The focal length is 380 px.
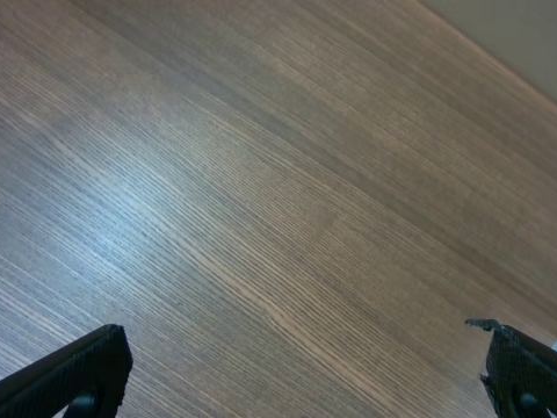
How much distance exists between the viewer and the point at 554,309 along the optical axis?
305 mm

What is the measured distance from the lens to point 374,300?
0.282 metres

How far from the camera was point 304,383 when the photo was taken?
25.4 centimetres

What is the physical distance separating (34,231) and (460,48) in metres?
0.429

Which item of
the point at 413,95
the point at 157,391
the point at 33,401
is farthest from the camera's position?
the point at 413,95

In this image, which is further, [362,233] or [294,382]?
[362,233]

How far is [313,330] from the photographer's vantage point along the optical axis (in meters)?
0.267

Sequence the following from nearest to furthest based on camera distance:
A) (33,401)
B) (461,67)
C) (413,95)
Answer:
(33,401), (413,95), (461,67)

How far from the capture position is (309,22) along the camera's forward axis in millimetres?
368

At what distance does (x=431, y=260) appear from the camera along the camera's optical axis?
0.302 metres

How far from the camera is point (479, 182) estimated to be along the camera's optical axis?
0.338 meters

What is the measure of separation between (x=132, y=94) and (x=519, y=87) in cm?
39.2

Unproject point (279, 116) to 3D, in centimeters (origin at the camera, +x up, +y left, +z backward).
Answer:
(7.9, -0.1, -32.4)

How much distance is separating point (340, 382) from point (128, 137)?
0.237 metres

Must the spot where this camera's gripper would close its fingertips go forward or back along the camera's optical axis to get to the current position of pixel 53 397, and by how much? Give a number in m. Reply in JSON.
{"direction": "back", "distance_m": 0.022}

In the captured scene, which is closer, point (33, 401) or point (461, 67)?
point (33, 401)

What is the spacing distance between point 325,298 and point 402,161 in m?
0.143

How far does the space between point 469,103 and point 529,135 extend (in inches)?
2.88

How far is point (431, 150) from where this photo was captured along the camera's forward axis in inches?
13.41

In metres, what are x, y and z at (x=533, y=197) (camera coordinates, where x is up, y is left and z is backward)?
(0.011, -0.247, -0.343)

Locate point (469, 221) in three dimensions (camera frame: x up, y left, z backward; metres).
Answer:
(-0.011, -0.170, -0.321)

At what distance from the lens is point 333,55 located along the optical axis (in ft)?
1.179

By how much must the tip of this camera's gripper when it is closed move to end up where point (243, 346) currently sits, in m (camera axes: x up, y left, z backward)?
(-0.059, 0.031, -0.161)

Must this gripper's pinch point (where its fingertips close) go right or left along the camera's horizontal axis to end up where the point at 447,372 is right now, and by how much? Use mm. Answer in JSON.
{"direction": "right", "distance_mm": 120}

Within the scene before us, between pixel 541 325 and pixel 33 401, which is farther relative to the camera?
pixel 541 325

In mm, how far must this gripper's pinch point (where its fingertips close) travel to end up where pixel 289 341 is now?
177

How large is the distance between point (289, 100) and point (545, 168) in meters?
0.269
